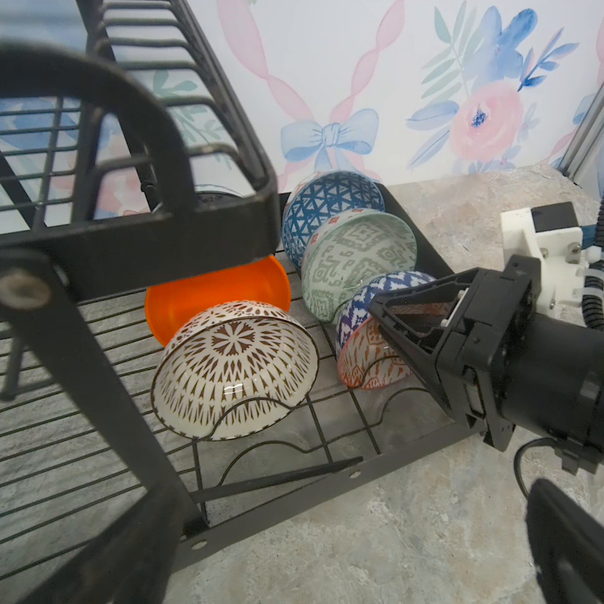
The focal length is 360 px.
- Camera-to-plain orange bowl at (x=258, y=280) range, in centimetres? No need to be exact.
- roughly 31cm
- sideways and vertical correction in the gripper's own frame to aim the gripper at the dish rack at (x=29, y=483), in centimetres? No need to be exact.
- 23cm left / 14cm down
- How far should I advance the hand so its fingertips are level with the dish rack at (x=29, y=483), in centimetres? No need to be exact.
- roughly 11cm
